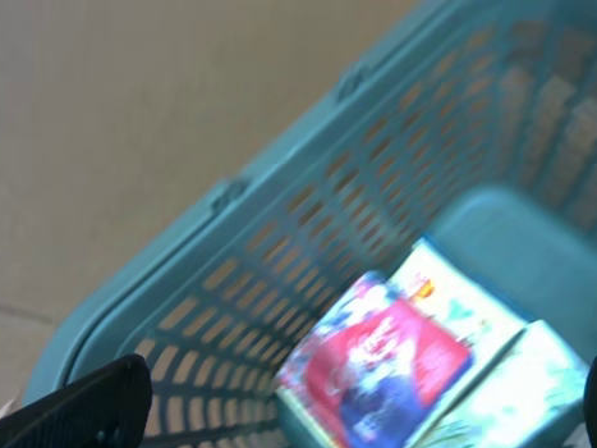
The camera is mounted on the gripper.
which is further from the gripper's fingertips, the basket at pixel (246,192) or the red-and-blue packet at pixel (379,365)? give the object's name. The red-and-blue packet
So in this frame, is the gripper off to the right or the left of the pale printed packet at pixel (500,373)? Left
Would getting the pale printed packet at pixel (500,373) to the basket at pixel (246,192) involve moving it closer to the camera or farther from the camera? Closer
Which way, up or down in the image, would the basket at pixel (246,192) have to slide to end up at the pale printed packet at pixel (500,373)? Down
